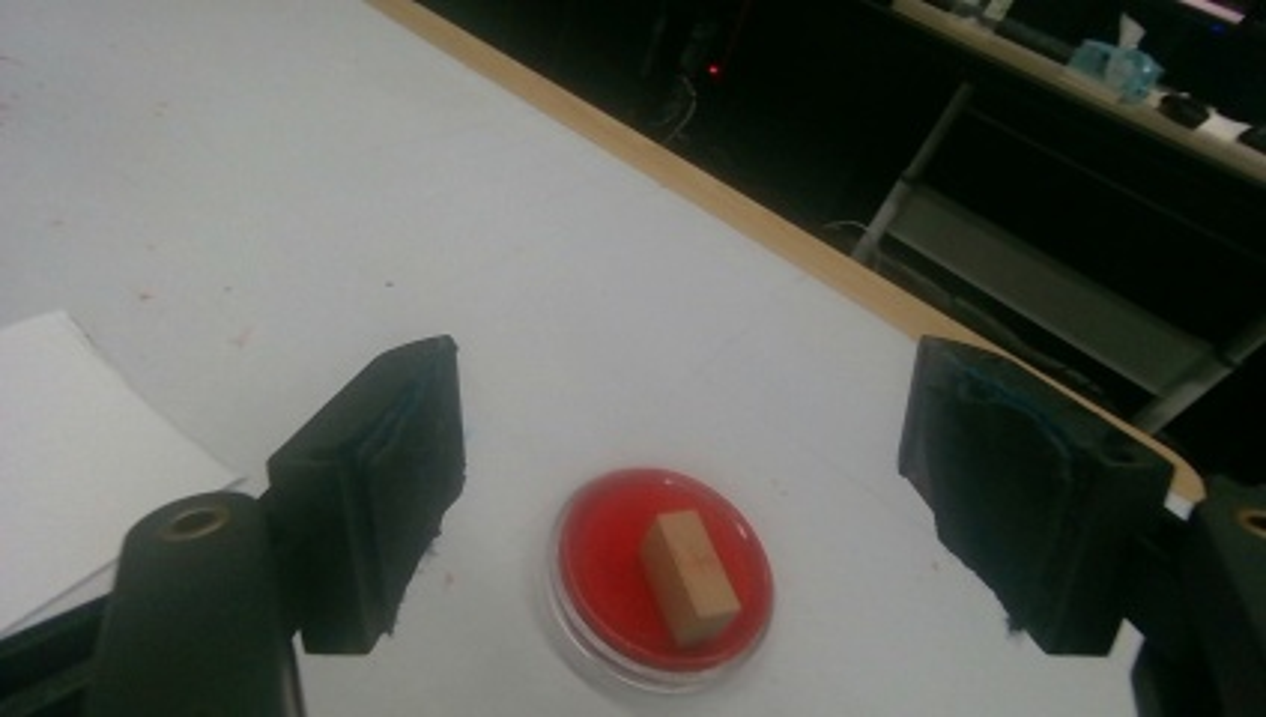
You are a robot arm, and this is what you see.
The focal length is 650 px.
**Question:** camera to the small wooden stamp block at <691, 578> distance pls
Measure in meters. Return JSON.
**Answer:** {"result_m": 0.193}

